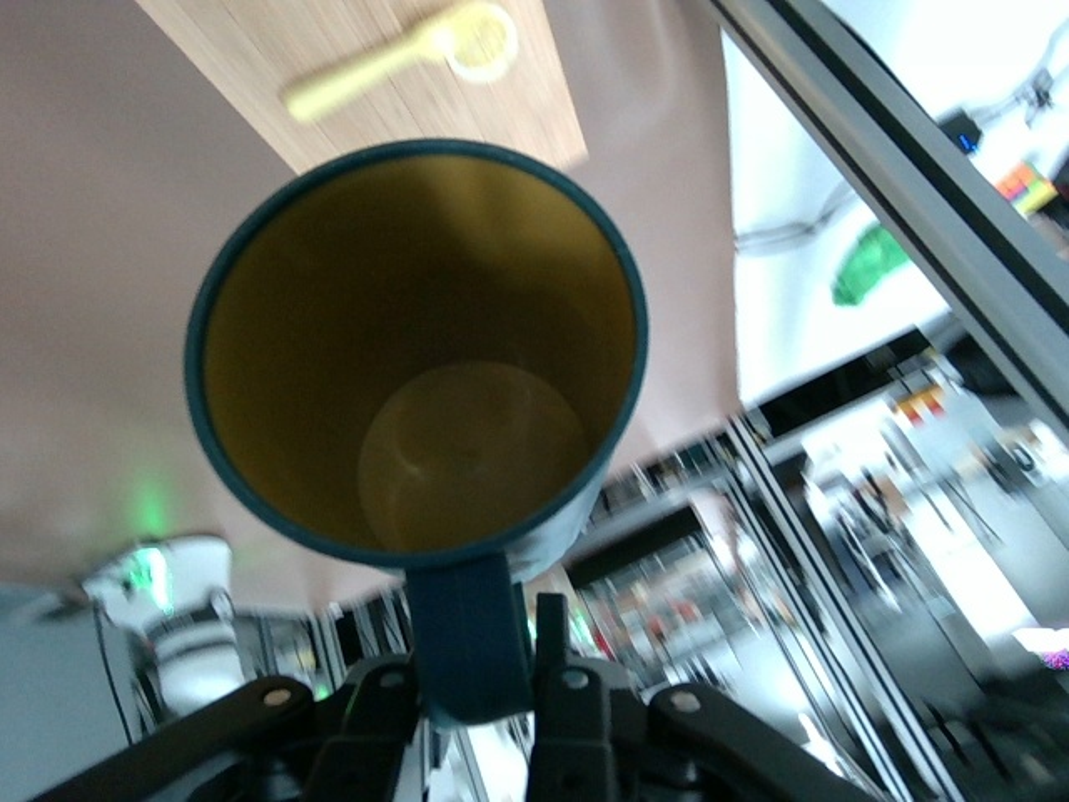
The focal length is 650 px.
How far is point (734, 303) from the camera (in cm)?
107.3
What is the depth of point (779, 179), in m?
0.827
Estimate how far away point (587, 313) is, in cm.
14.6
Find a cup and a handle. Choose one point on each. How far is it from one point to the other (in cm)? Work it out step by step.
Cup: at (418, 338), depth ~ 18.4 cm
Handle: at (470, 617), depth ~ 11.0 cm
Difference in the image plane ~ 6.0 cm
Depth difference = 18.4 - 11.0 = 7.4 cm
Total distance = sqrt(difference in the image plane**2 + depth difference**2) = sqrt(6.0**2 + 7.4**2) = 9.5 cm
